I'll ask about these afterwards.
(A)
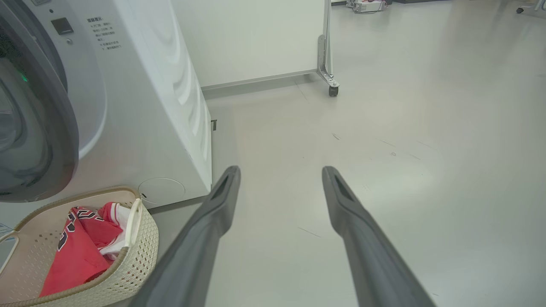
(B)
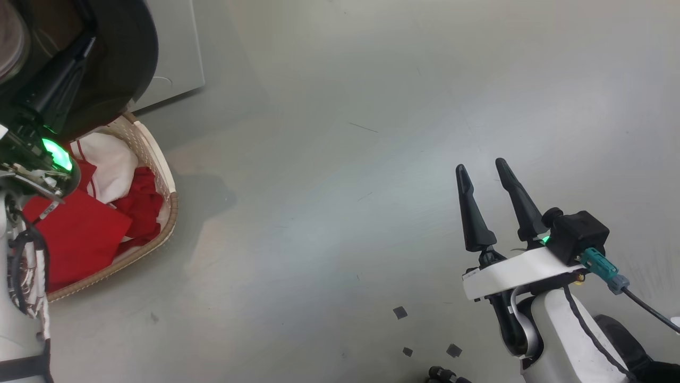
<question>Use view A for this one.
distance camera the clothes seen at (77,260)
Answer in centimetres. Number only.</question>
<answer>40.5</answer>
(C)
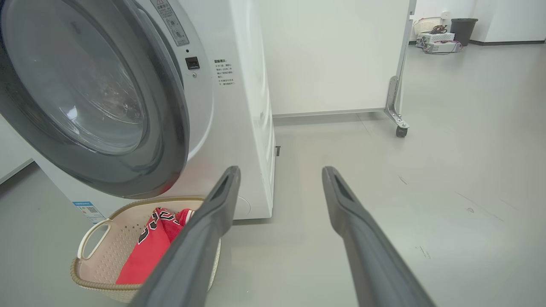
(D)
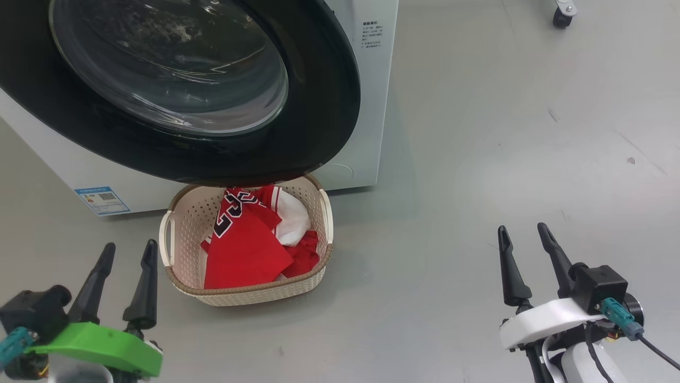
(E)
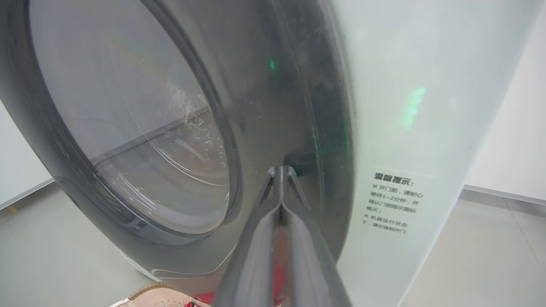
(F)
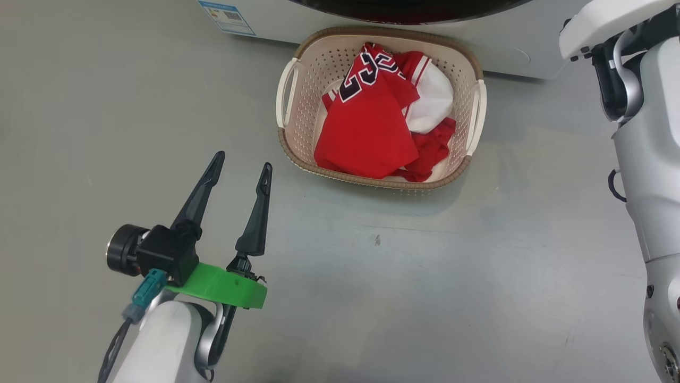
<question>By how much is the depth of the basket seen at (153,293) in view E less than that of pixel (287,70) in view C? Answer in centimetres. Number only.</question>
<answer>56.3</answer>
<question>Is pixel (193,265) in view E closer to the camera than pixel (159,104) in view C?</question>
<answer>Yes</answer>
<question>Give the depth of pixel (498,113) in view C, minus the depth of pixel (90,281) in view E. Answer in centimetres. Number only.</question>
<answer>46.6</answer>
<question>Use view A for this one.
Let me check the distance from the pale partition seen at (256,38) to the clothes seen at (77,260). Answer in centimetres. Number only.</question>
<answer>94.9</answer>
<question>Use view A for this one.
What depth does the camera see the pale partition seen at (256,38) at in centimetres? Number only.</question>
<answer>89.0</answer>
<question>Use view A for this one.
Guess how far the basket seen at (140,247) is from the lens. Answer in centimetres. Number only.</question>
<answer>42.0</answer>
